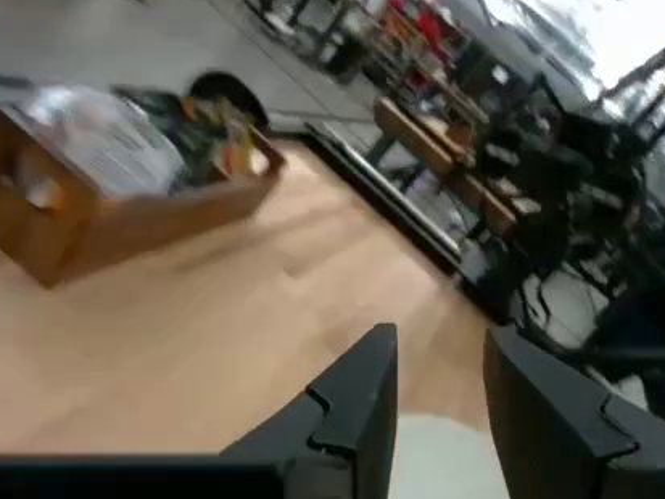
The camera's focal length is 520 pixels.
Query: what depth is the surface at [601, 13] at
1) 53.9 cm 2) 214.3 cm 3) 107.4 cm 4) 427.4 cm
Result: 4) 427.4 cm
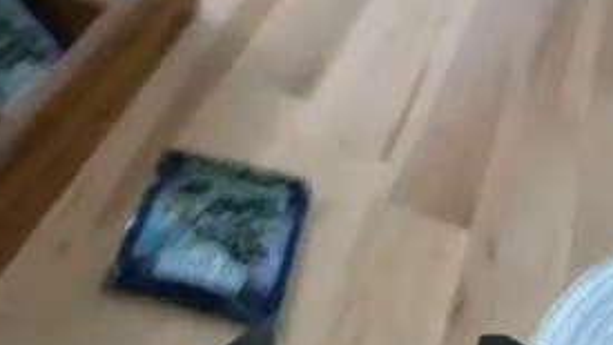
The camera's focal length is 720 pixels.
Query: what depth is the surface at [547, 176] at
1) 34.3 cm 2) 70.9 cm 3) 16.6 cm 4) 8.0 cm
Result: 1) 34.3 cm
